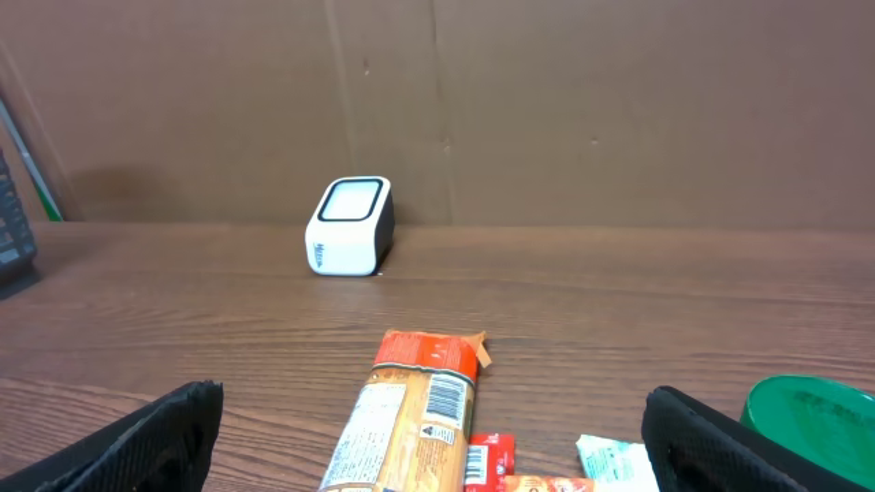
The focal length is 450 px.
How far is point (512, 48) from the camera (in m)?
0.535
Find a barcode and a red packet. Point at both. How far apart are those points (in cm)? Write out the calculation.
Barcode: pixel (445, 409), depth ≈ 29.9 cm
Red packet: pixel (490, 448), depth ≈ 29.2 cm
Difference across the image ≈ 3.8 cm
Depth difference = 29.9 - 29.2 = 0.7 cm
Straight-line distance = √(difference across the image² + depth difference²) = √(3.8² + 0.7²) = 3.9 cm
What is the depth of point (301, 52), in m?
0.608
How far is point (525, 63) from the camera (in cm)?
53.7
